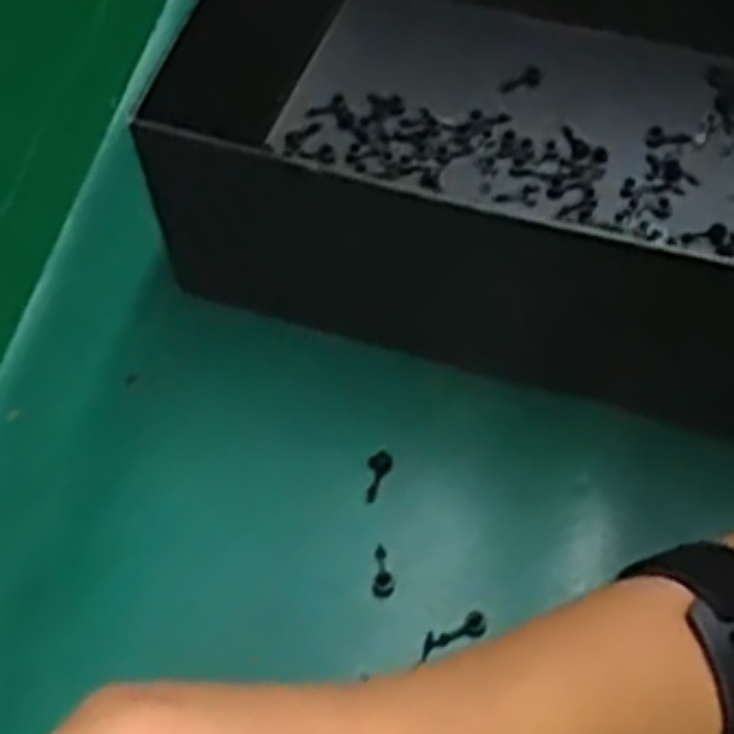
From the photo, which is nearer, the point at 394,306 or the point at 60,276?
the point at 394,306

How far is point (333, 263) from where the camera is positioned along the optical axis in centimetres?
43.6

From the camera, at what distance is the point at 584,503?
418 millimetres

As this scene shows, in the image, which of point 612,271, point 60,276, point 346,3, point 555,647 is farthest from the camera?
point 346,3

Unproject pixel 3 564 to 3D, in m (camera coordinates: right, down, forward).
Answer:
(-0.113, 0.062, 0.410)

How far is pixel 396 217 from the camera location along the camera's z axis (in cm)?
40.4

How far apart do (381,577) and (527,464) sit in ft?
0.207

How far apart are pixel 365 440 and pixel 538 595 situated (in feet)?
0.260

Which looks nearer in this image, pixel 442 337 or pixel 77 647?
pixel 77 647

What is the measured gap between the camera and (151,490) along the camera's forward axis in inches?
17.07

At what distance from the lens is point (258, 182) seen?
1.370 feet

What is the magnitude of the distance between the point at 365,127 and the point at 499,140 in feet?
0.177

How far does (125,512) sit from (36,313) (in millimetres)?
96

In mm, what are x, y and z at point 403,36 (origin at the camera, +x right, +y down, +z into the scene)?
(15, -137, 537)

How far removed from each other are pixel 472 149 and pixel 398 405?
0.128 metres

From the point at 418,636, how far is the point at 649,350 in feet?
0.379

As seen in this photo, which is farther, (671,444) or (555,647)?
(671,444)

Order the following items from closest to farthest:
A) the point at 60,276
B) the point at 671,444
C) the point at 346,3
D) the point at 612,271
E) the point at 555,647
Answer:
the point at 555,647
the point at 612,271
the point at 671,444
the point at 60,276
the point at 346,3

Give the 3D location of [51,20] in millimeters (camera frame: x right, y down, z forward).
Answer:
(-143, -157, 600)

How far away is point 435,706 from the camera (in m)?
0.284

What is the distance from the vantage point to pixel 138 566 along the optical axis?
0.417 metres

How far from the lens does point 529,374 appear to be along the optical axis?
1.439 feet

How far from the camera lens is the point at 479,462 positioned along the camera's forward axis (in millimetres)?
428
